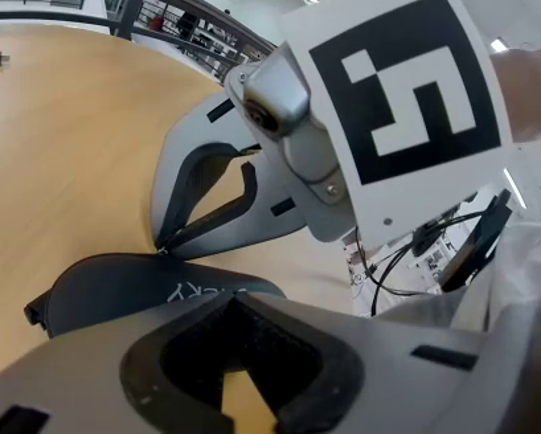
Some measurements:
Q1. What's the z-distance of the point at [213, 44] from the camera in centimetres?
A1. 290.7 cm

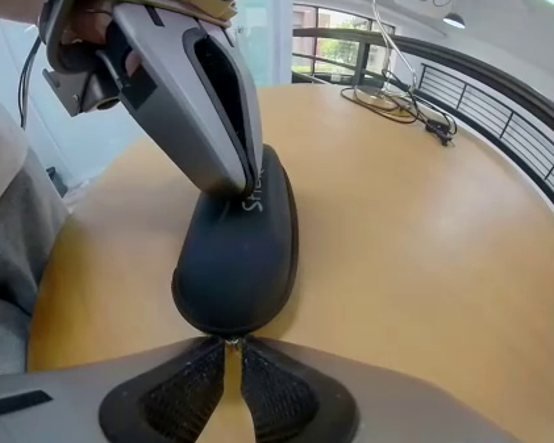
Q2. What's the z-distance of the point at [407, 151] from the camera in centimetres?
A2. 29.8 cm

